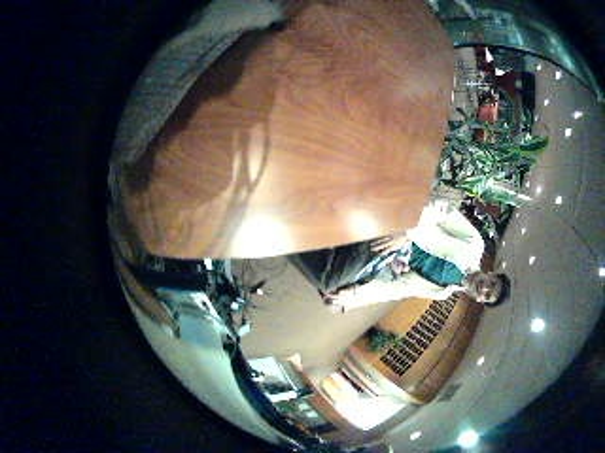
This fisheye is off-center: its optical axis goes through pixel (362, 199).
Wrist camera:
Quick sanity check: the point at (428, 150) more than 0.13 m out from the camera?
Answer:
Yes.
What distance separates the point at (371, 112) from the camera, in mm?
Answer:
162 mm.
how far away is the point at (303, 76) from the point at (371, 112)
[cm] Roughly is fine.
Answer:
9 cm.
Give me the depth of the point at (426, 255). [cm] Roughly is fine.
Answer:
69 cm.
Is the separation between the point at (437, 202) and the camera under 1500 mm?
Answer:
Yes.
